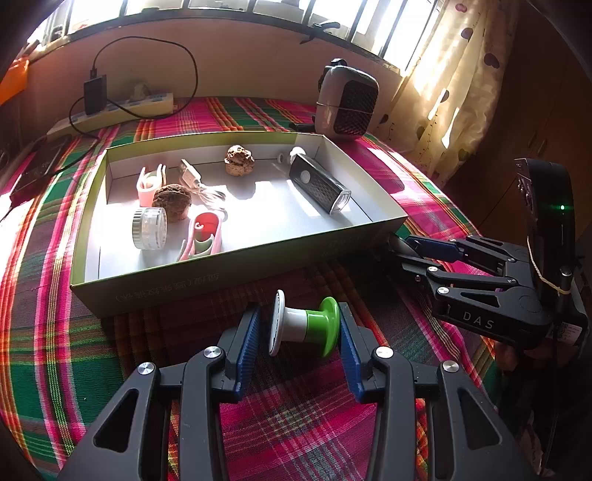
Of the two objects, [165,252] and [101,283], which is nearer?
[101,283]

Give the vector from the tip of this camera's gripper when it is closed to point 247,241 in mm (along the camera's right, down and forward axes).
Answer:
(-35, -42, 31)

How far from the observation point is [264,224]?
176mm

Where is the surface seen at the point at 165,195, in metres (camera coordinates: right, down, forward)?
(-0.091, -0.039, 0.137)

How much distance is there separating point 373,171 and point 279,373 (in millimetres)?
303

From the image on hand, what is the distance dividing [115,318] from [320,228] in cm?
16.7

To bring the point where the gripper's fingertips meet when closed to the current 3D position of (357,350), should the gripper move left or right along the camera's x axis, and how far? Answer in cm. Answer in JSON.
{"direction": "right", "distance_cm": 2.4}

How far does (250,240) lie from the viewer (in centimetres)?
16.2

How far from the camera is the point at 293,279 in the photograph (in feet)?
0.497

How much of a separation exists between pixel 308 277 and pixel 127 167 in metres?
0.194

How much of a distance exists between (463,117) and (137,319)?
3.199ft

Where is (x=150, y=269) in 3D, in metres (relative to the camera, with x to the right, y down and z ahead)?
(-0.066, 0.008, 0.088)

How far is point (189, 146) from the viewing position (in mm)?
185

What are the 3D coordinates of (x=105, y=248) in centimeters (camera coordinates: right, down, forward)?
(-13.4, -0.2, 11.9)

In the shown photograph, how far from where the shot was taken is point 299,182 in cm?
22.0

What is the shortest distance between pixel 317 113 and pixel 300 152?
155 millimetres

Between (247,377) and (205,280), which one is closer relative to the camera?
(247,377)

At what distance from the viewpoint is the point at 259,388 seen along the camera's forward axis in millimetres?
102

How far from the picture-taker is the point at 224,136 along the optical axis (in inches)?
7.72

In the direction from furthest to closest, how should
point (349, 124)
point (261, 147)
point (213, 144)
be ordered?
point (349, 124)
point (261, 147)
point (213, 144)

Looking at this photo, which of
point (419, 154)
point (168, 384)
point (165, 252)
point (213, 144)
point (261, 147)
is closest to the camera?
point (168, 384)

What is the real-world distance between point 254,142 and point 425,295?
224 mm

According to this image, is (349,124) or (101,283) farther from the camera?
(349,124)

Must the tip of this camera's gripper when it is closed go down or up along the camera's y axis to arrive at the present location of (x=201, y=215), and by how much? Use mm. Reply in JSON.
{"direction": "up", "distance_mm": 59}

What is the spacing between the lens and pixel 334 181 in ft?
0.636

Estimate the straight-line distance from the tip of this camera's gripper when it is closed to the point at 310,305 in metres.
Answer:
0.016

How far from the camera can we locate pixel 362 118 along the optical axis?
0.338 metres
